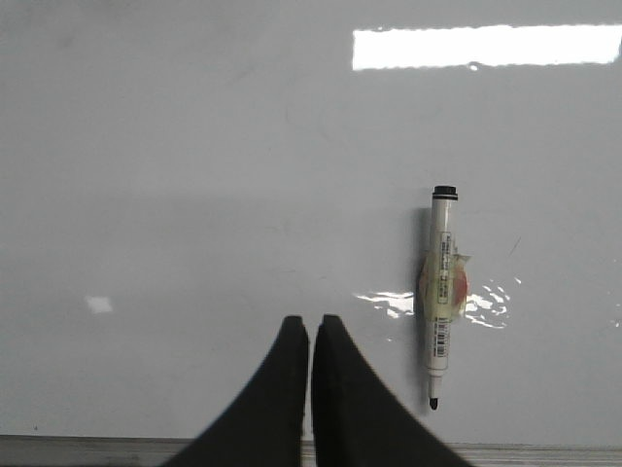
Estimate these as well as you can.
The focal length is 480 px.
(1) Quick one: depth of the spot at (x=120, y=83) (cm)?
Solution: 33.0
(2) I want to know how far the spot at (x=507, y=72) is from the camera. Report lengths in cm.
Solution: 32.7
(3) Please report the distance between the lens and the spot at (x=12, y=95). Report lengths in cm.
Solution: 33.0
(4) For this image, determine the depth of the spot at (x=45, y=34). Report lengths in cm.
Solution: 33.4
